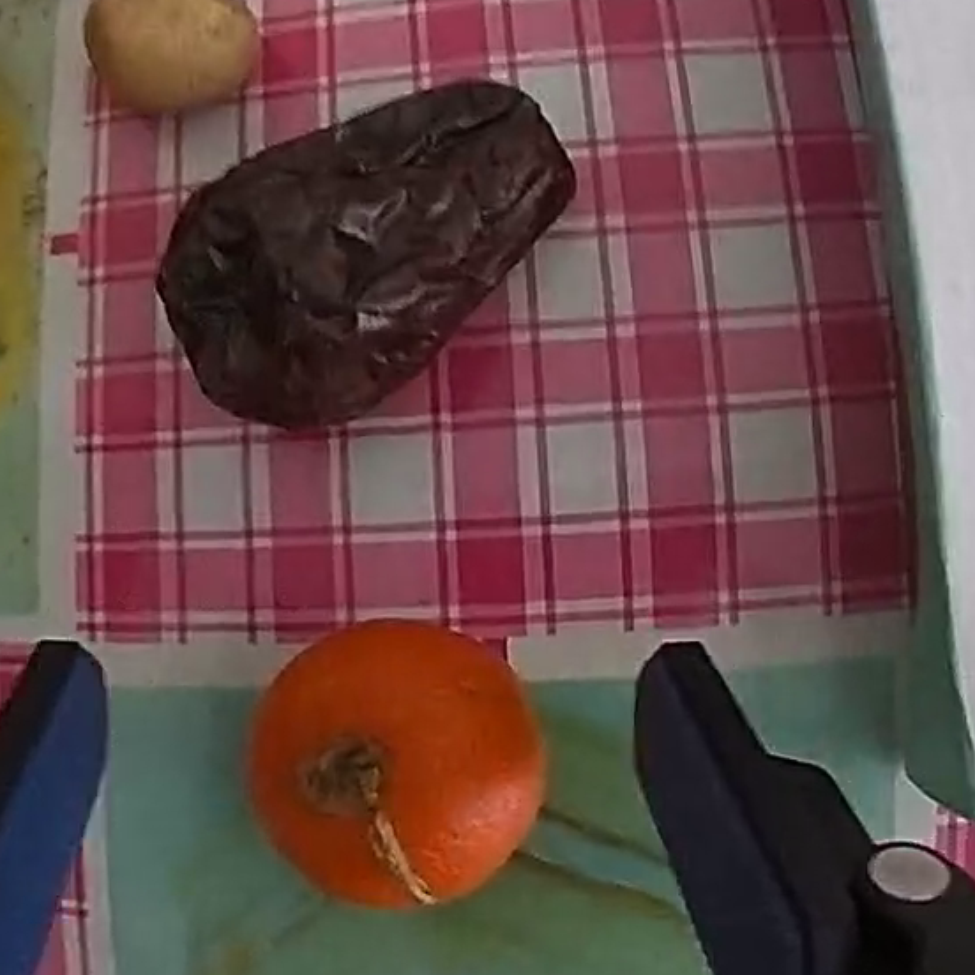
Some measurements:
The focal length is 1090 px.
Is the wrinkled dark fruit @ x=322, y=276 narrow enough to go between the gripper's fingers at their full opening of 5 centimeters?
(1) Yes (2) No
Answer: (1) Yes
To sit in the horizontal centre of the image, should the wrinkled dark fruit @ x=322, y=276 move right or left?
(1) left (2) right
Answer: (2) right
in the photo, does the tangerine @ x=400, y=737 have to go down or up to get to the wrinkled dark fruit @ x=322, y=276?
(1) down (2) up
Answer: (2) up
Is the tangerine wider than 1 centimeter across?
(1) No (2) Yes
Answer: (2) Yes
